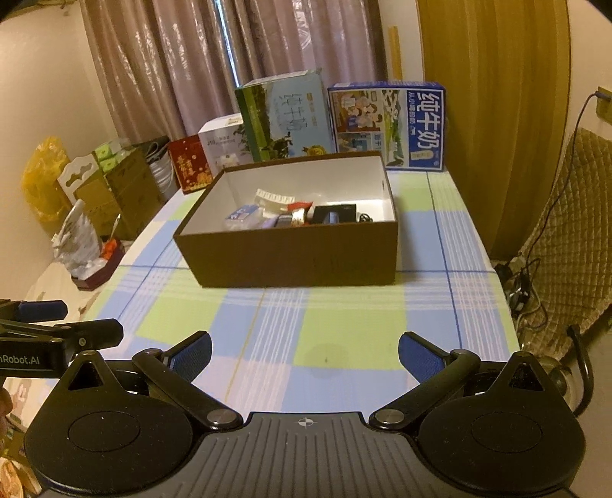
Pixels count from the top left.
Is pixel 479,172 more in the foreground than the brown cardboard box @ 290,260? No
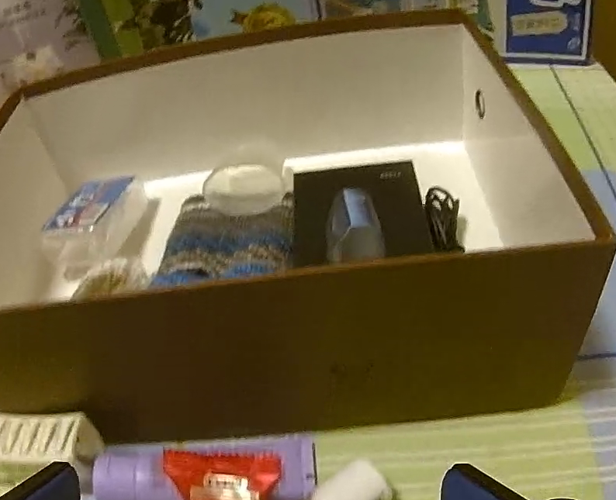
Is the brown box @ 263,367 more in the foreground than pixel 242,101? Yes
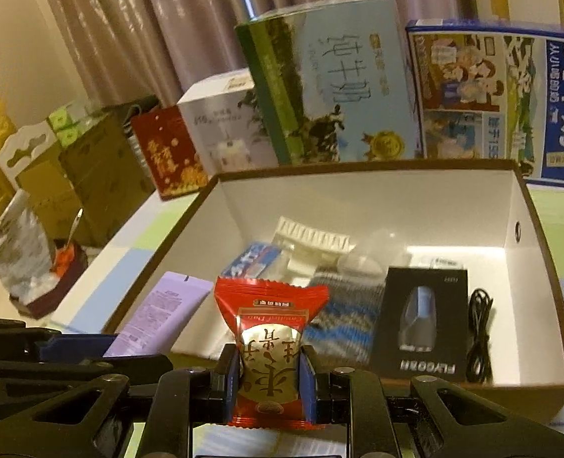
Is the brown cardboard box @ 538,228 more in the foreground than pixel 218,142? Yes
